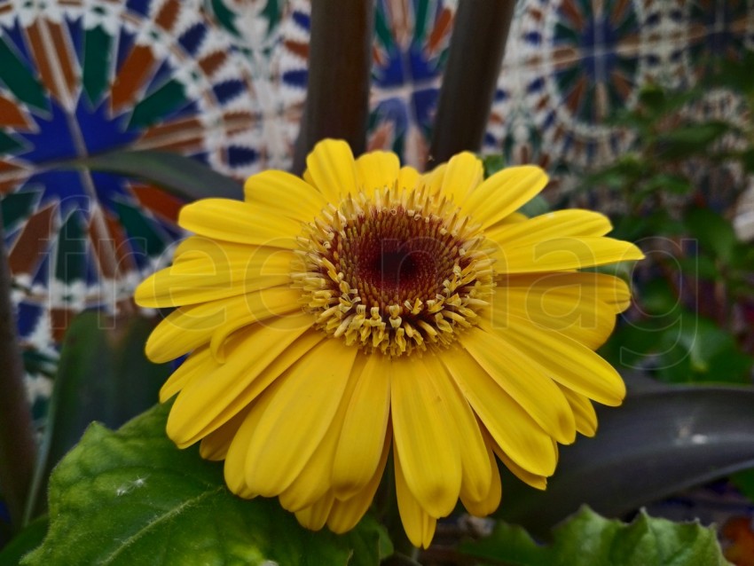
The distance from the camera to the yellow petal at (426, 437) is 5.6 inches.
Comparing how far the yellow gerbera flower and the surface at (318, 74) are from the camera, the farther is the surface at (318, 74).
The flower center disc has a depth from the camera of 6.7 inches.
